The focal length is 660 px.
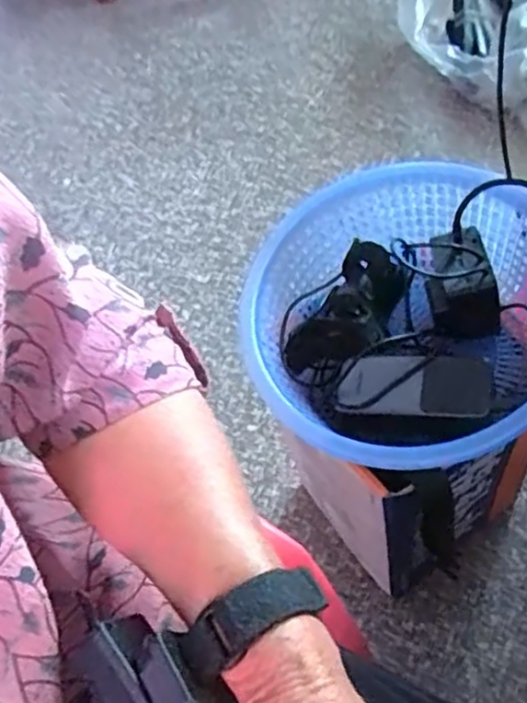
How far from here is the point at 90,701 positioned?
36.5 cm

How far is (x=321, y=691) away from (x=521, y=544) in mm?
630

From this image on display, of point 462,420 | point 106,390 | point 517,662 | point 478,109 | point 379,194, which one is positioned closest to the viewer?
point 106,390

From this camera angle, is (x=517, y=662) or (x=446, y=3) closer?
(x=517, y=662)

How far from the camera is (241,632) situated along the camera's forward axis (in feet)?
0.878

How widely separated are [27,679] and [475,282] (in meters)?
0.416

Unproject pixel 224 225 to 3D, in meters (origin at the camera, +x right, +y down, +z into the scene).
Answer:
(-0.055, -0.217, 1.181)

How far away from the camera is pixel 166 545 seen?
0.997ft

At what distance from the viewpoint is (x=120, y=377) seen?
334 millimetres

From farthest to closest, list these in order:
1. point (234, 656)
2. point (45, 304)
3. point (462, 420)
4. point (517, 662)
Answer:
point (517, 662), point (462, 420), point (45, 304), point (234, 656)

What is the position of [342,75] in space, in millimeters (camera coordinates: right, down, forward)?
(173, -567, 1363)

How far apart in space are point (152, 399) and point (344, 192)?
1.132 ft

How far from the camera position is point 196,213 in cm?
120.4

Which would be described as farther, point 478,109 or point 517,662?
point 478,109

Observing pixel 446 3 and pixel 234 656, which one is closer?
pixel 234 656

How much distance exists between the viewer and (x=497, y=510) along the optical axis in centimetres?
78.0

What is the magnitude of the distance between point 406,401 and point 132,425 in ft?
0.900

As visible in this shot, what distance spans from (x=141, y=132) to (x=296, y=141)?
1.022 feet

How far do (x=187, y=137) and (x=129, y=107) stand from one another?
164 mm

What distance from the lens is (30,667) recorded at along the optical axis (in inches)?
12.24

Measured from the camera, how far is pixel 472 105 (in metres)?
1.257

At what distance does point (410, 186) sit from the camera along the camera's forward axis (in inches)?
23.27

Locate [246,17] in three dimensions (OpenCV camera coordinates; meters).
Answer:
(-0.023, -0.736, 1.505)
